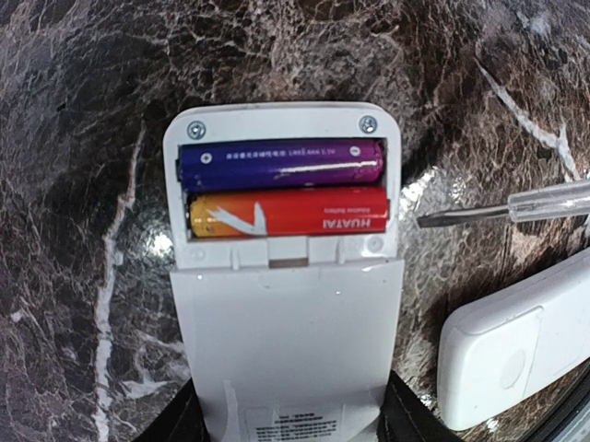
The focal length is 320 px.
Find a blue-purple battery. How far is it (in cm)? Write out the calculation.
Pixel: (269, 163)
Opposite edges: (179, 169), (382, 157)
Apparent size = sqrt((382 - 179)^2 + (169 - 157)^2) = 203 px
Real size ≈ 4.3 cm
Depth = focal length * real size / apparent size = 320 * 4.3 / 203 = 6.8 cm
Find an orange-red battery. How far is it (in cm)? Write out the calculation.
Pixel: (336, 211)
Opposite edges: (190, 214), (387, 210)
Apparent size = sqrt((387 - 190)^2 + (214 - 210)^2) = 197 px
Real size ≈ 4.2 cm
Depth = focal length * real size / apparent size = 320 * 4.2 / 197 = 6.8 cm
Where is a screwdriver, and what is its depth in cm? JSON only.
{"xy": [562, 200], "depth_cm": 4.6}
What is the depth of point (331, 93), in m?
0.075
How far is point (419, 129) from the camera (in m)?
0.078
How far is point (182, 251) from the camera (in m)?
0.067
